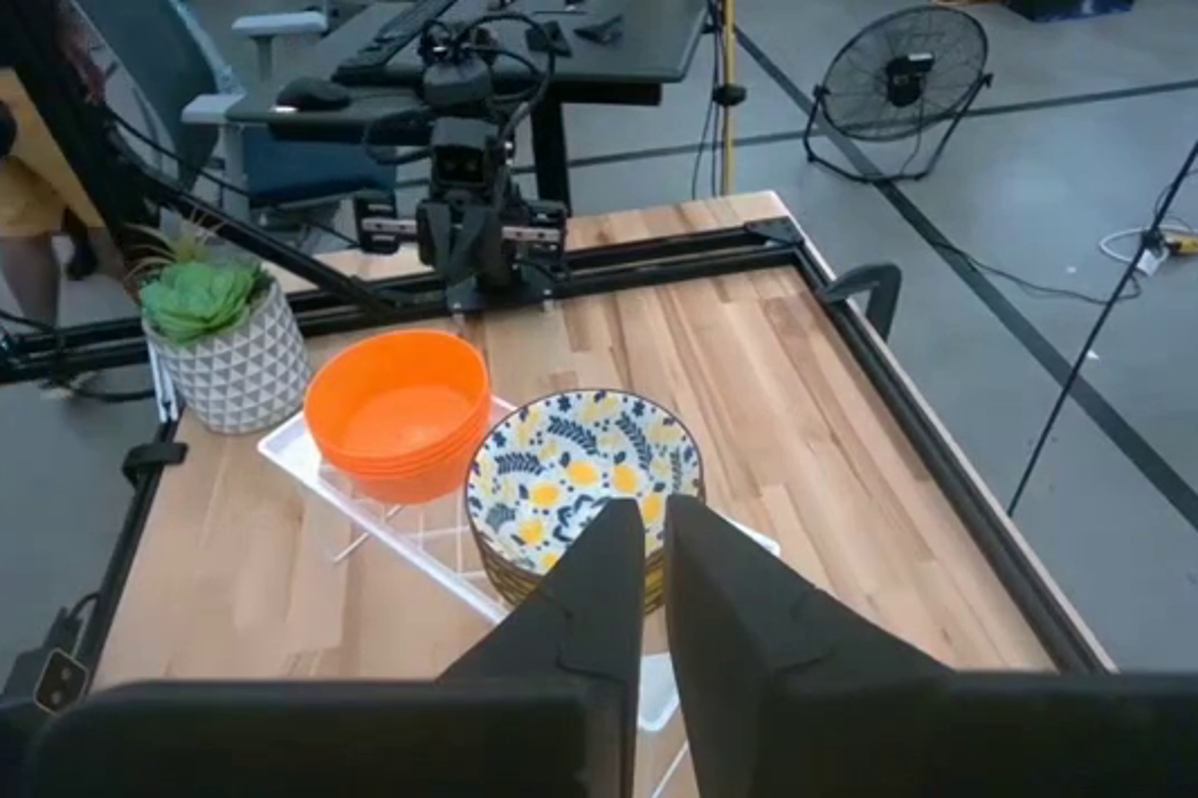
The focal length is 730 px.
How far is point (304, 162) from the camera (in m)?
1.722
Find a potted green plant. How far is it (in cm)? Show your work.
Pixel: (223, 333)
Edge pixels: (157, 352), (280, 291)
Size in pixels = √((280 − 157)² + (352 − 291)²) = 137 px
Actual size ≈ 12.5 cm
Depth = focal length × actual size ÷ size in pixels = 730 × 12.5 ÷ 137 = 66.6 cm
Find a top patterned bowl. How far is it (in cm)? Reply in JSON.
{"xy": [587, 450], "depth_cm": 43.1}
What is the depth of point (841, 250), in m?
2.453
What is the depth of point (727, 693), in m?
0.077
